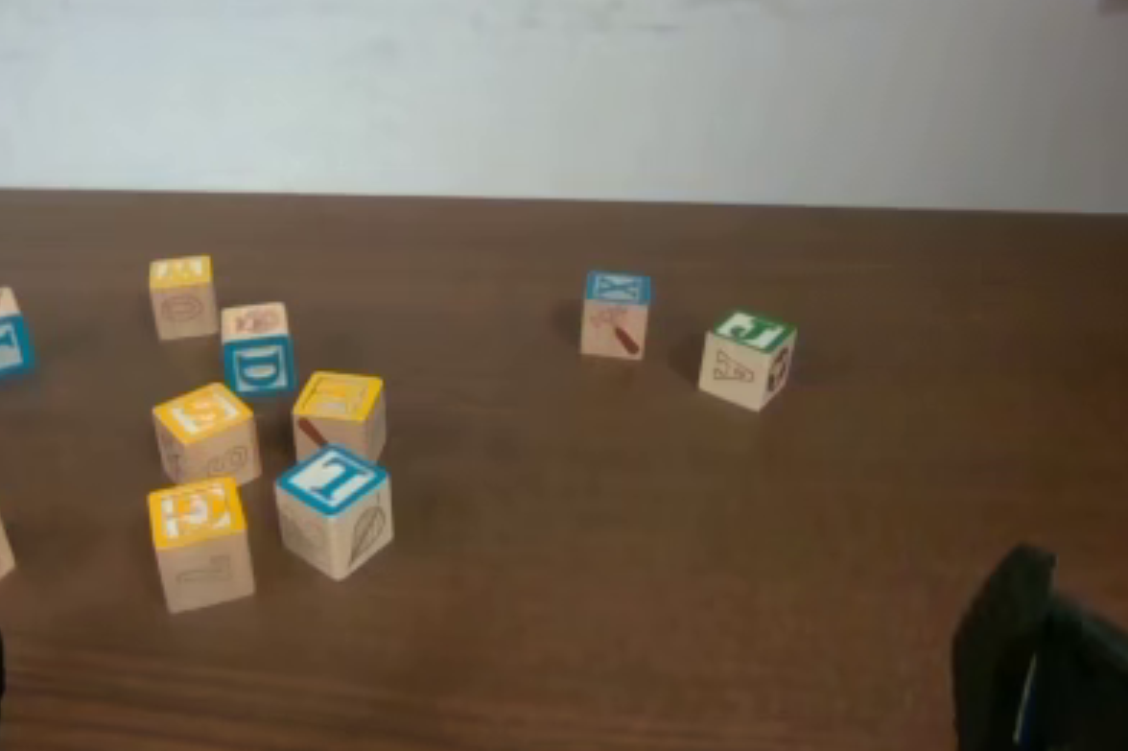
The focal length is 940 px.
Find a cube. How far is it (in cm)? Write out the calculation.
Location: (332, 487)
Edge pixels: (287, 547), (385, 471)
Size in pixels = sqrt((385 - 287)^2 + (547 - 471)^2) = 124 px
Physical size ≈ 4.5 cm
Depth = focal length * physical size / size in pixels = 940 * 4.5 / 124 = 34.1 cm
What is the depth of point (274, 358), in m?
0.420
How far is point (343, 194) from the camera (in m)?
0.631
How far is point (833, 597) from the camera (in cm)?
32.0
